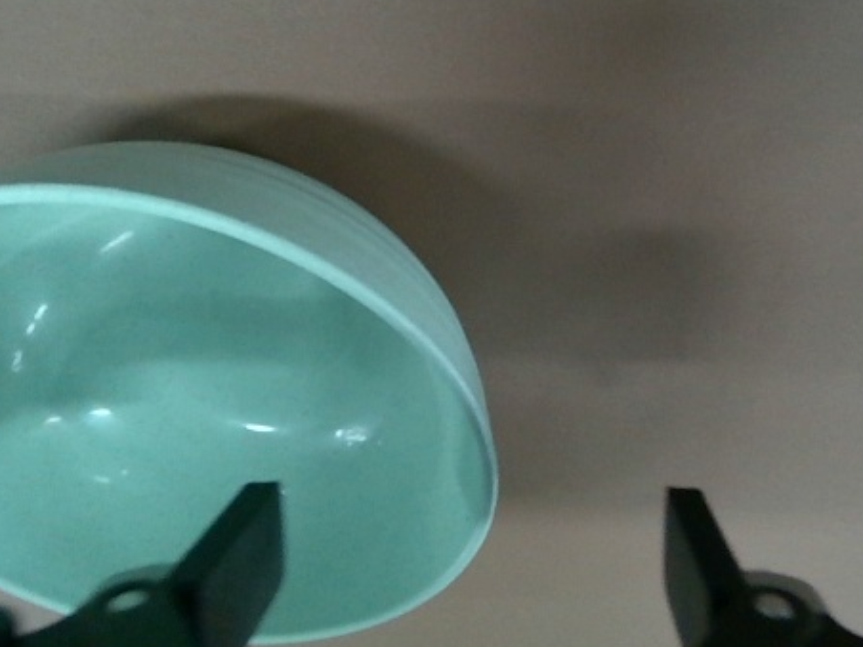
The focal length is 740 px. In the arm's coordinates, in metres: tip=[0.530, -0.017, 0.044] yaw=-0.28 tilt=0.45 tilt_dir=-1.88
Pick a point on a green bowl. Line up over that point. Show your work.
Green bowl: at (163, 373)
Where the gripper would land: (479, 510)
Error right in the picture ~ -0.087 m
Error up in the picture ~ 0.004 m
Picture right, in the arm's axes = (cos(yaw), sin(yaw)) = (cos(-0.28), sin(-0.28)) = (0.961, -0.276)
Picture up, in the arm's axes = (-sin(yaw), cos(yaw)) = (0.276, 0.961)
Move = error right * picture right + error up * picture up = -0.087 * (0.961, -0.276) + 0.004 * (0.276, 0.961) = (-0.083, 0.028) m
Target = tip + move = (0.530, -0.017) + (-0.083, 0.028) = (0.447, 0.011) m
Length of the move = sqrt((-0.083)**2 + 0.028**2) = 0.088 m
Already lined up (within 0.02 m)? 0.088 >= 0.02, so no
